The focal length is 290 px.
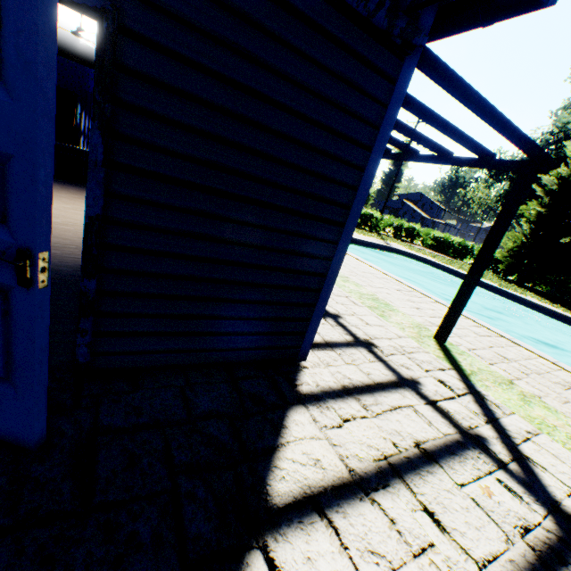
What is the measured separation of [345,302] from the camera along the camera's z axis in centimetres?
552

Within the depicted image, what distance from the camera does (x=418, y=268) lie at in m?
19.1

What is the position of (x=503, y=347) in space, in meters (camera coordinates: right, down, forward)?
(4.41, 1.25, 5.78)

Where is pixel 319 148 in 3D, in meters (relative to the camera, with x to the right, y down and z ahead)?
(0.27, -1.06, 2.21)

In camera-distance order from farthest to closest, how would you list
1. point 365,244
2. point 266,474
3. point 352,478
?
point 365,244
point 352,478
point 266,474

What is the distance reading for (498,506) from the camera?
212 centimetres

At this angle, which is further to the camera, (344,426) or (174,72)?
(344,426)

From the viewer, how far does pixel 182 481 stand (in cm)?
164

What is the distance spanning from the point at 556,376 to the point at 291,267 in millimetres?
5677

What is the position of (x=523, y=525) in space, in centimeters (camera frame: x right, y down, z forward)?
(169, 170, 202)

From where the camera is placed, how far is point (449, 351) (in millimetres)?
4742

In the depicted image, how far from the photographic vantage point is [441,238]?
29188mm

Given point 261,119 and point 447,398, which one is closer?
point 261,119

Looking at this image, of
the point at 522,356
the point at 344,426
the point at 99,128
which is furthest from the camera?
the point at 522,356

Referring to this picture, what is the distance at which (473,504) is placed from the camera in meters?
2.07

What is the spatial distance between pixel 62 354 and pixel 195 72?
2.24m

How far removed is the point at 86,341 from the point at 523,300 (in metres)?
18.2

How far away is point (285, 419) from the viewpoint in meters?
2.30

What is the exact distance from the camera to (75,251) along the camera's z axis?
407 centimetres

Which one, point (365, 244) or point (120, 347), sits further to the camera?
point (365, 244)

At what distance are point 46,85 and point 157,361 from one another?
1.90 meters

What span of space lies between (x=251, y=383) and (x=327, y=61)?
258cm

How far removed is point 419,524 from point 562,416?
341 cm
